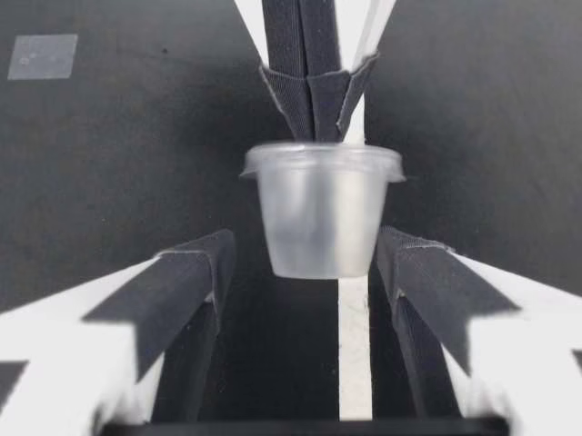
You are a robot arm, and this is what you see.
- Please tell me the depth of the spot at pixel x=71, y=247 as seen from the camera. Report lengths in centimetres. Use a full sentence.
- From the lens, the spot at pixel x=71, y=247 is about 18.1 centimetres away.
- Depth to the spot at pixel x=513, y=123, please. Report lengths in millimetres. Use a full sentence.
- The spot at pixel x=513, y=123 is at a depth of 192 millimetres.
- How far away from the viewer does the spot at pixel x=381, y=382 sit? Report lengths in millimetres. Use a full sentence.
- The spot at pixel x=381, y=382 is at a depth of 165 millimetres.
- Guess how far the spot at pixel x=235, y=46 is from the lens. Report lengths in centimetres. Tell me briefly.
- The spot at pixel x=235, y=46 sits 20.5 centimetres from the camera.
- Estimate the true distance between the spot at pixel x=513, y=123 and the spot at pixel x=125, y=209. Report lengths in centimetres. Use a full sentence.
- The segment joining the spot at pixel x=513, y=123 and the spot at pixel x=125, y=209 has a length of 13.0 centimetres.
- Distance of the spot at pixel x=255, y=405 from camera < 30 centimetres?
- yes
